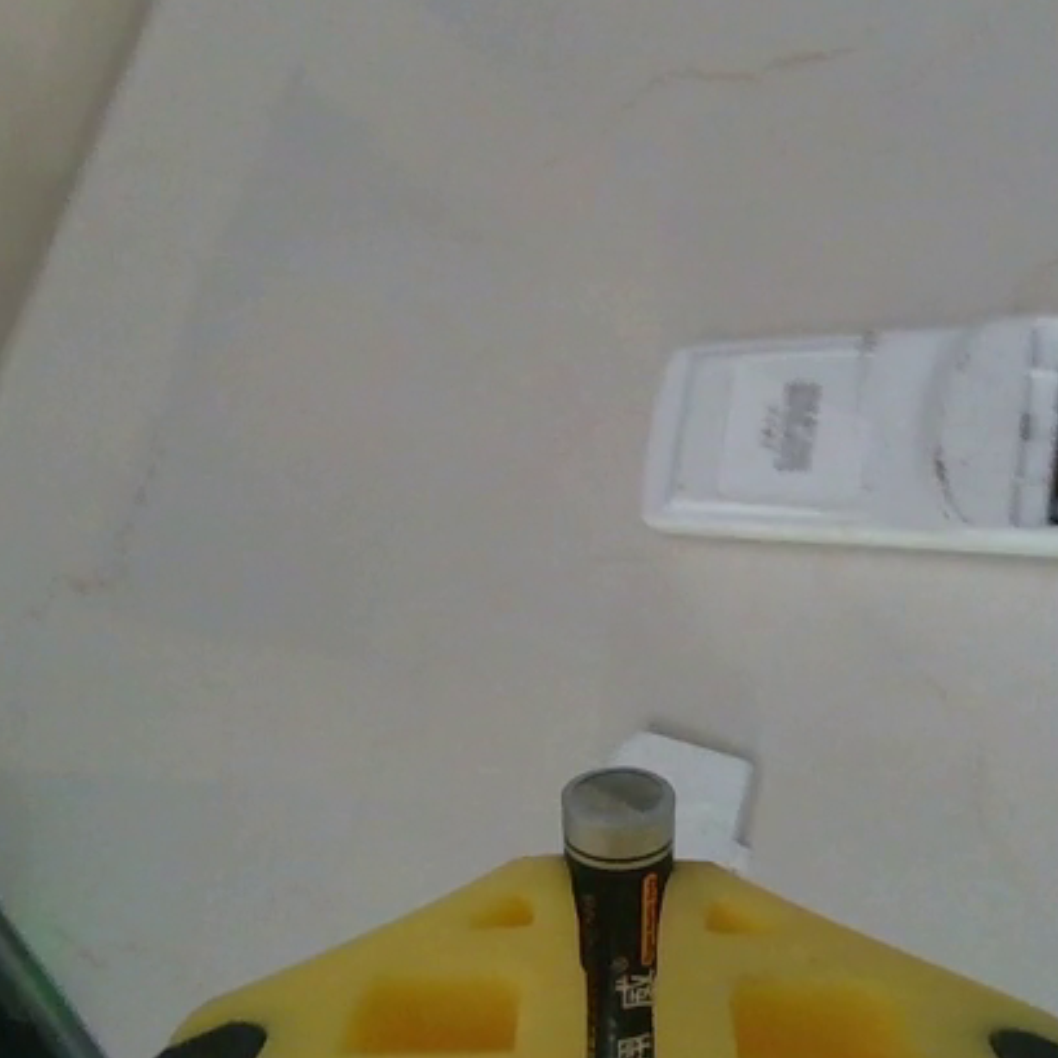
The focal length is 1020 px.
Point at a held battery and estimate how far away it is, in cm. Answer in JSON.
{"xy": [619, 940], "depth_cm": 9.0}
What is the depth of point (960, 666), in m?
0.242
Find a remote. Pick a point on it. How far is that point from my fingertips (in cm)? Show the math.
Where the fingertips would meet: at (625, 914), depth ≈ 9.4 cm
Remote: at (945, 443), depth ≈ 23.7 cm
Forward = object depth − fingertip depth = 23.7 − 9.4 = 14.3 cm
Right of the fingertips ≈ 7.7 cm
Down from the fingertips ≈ -5.9 cm
Straight-line distance = √(forward² + right² + down²) = √(14.3² + 7.7² + (-5.9)²) = 17.3 cm
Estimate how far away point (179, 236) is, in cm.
50.6
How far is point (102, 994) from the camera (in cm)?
39.6
